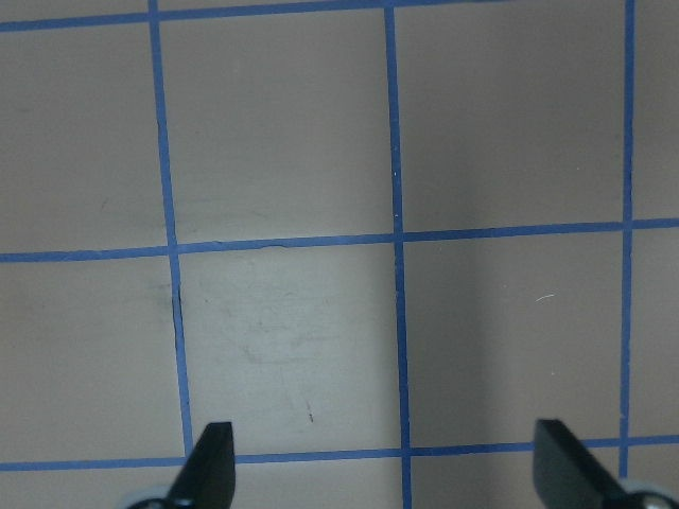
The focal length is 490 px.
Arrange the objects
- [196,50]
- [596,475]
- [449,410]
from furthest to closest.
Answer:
[449,410], [196,50], [596,475]

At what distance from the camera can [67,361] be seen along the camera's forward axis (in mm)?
539

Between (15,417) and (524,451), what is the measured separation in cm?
56.9

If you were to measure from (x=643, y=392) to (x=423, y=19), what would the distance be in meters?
0.46

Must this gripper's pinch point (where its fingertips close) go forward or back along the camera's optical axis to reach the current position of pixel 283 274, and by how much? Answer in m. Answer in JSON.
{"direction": "forward", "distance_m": 0.366}

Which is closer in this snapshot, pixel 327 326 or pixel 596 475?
pixel 596 475

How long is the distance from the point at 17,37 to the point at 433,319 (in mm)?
526

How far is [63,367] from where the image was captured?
1.770 ft

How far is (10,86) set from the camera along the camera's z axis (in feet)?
1.67

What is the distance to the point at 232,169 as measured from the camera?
1.693ft

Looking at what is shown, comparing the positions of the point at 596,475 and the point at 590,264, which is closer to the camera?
the point at 596,475

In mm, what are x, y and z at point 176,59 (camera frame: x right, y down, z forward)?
(-173, -200, 505)

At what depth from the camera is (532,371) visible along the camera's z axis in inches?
21.01

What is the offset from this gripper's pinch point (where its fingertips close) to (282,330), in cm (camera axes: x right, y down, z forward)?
(-7.8, 2.5, 37.2)

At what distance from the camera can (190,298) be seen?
530mm

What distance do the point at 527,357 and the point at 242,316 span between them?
31.3 cm

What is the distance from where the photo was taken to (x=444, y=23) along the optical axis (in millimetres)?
499

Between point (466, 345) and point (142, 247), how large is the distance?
36.4 cm

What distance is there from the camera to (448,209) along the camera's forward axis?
518 mm

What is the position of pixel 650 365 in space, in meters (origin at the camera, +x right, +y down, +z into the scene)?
(0.333, 0.122, 0.531)

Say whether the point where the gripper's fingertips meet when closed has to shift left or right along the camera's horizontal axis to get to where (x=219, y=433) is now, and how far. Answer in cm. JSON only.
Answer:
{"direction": "left", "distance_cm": 4.7}

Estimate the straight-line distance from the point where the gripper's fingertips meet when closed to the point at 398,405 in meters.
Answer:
0.40

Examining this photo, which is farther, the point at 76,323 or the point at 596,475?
the point at 76,323

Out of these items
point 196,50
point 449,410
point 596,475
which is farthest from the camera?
point 449,410

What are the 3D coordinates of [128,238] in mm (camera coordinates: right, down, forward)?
(-230, -17, 525)

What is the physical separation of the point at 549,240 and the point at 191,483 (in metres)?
0.48

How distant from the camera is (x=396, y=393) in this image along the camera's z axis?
1.766 ft
